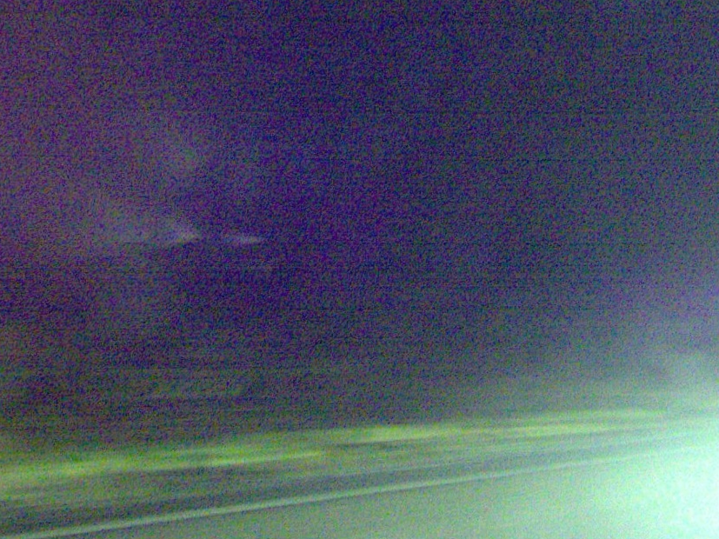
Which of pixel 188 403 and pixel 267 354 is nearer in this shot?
pixel 188 403

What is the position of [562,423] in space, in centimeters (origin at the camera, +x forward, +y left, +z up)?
(774, -186, -138)

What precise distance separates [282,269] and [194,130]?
2.11 metres

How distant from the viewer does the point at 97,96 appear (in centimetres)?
1045

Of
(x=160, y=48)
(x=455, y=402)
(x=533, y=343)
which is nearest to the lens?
(x=455, y=402)

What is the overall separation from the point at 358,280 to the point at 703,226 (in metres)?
6.52

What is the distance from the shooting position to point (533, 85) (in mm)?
12046

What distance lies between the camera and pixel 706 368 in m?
11.7

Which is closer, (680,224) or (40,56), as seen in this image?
(40,56)

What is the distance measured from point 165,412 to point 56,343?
1.39 m

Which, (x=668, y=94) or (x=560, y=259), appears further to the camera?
(x=668, y=94)

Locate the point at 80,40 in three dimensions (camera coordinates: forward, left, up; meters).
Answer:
(9.88, 2.85, 2.33)

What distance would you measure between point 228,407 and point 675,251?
927 cm

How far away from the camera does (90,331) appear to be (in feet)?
32.5

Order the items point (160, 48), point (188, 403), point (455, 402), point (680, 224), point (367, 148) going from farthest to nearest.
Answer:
point (680, 224)
point (367, 148)
point (160, 48)
point (455, 402)
point (188, 403)

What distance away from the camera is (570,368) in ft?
36.8

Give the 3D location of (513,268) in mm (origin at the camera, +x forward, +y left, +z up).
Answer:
(13253, -2408, 13)

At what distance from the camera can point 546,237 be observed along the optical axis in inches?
571

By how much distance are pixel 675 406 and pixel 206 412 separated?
4.90m

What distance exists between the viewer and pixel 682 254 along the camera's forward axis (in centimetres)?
1482

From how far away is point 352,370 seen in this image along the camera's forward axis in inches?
405

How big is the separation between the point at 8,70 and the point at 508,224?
770 cm

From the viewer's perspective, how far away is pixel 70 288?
1051cm
